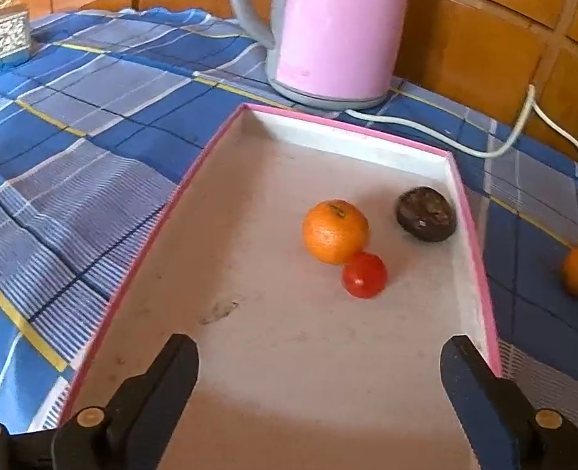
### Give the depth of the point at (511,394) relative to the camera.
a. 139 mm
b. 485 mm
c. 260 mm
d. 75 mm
d. 75 mm

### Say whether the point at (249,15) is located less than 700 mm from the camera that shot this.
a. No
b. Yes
b. Yes

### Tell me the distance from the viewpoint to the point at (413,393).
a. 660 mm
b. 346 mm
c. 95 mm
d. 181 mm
d. 181 mm

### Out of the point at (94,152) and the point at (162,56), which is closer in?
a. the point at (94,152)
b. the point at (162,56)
a. the point at (94,152)

